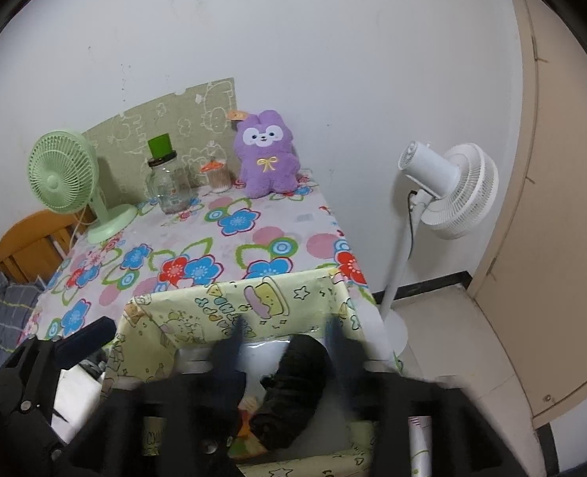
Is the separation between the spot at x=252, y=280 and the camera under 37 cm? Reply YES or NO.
YES

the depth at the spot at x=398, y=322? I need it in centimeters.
98.7 cm.

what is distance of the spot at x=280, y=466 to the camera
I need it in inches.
Roughly 3.9 in from the viewpoint.

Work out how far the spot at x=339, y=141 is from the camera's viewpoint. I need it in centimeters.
Depth: 63.3 cm.

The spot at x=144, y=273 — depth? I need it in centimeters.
Its depth is about 36.4 cm.

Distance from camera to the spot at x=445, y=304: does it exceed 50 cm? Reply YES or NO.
YES

